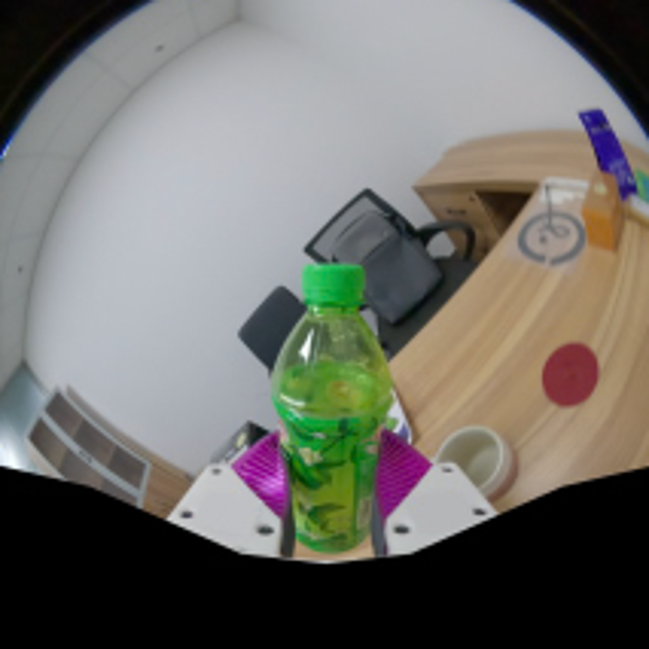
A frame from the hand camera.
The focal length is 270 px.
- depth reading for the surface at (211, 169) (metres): 1.183
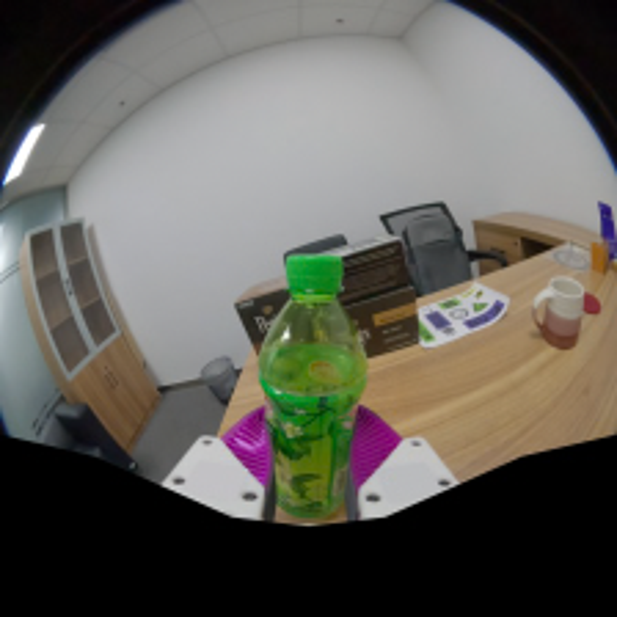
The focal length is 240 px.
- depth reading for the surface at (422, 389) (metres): 0.267
